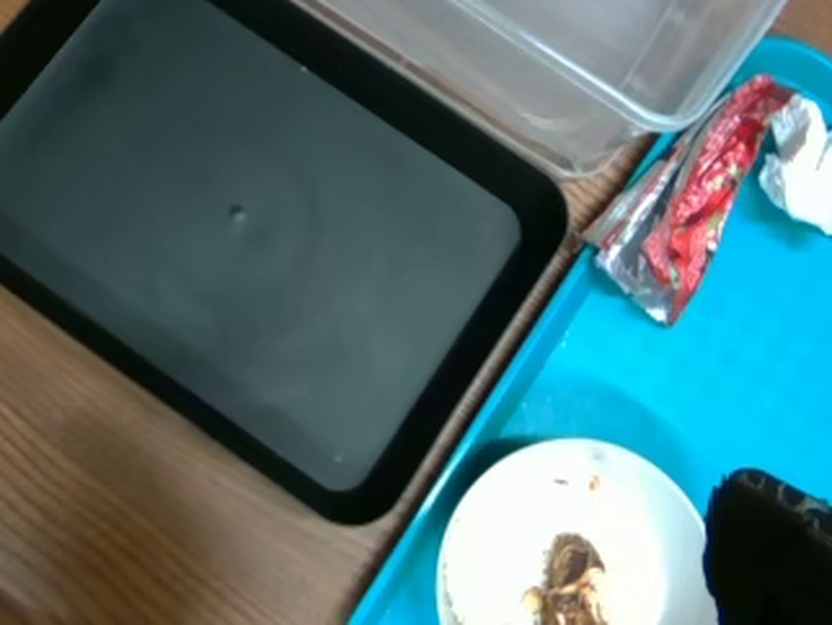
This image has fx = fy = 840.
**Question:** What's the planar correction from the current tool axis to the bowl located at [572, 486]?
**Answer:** right by 0.119 m, down by 0.212 m

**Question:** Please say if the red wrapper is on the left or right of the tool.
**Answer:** right

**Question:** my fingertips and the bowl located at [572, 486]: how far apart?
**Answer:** 0.326 m

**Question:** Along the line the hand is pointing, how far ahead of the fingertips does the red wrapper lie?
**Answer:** 0.286 m

